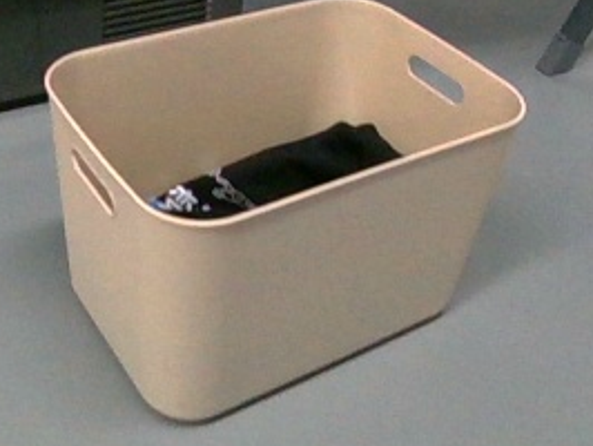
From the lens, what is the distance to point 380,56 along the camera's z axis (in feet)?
3.138

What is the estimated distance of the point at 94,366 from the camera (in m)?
0.809

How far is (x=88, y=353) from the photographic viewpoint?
2.693ft

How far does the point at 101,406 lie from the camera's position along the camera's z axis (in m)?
0.775

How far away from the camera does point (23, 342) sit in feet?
2.705

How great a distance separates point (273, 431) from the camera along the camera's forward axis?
77.8cm

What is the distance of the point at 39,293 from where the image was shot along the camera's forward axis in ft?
2.891

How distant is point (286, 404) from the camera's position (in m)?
0.802
